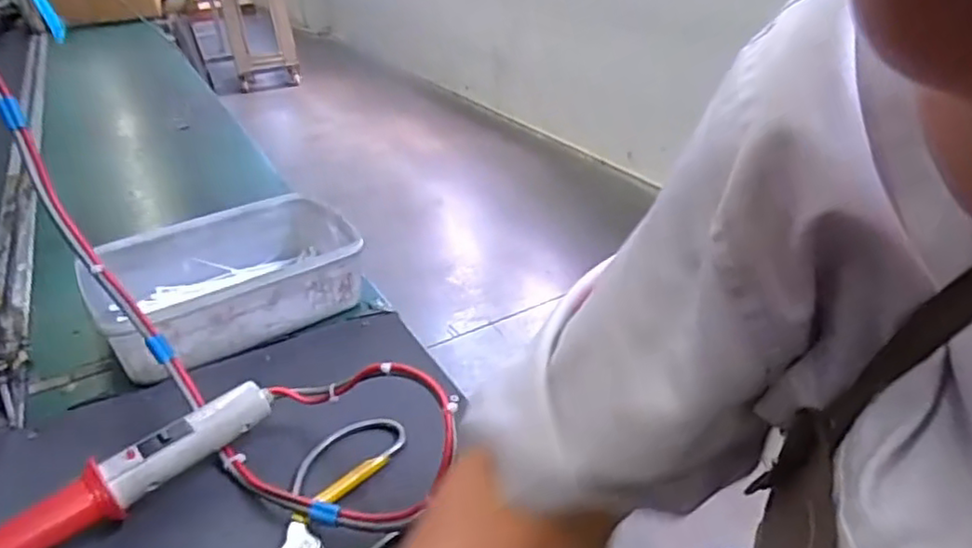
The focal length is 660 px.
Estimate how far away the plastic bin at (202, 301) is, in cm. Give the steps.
Opposite edges: (97, 328), (358, 232)
Physical span ≈ 25.3 cm
Span in pixels = √((358 − 97)² + (328 − 232)²) = 278 px
Depth = focal length × physical span / span in pixels = 660 × 25.3 / 278 = 60.1 cm
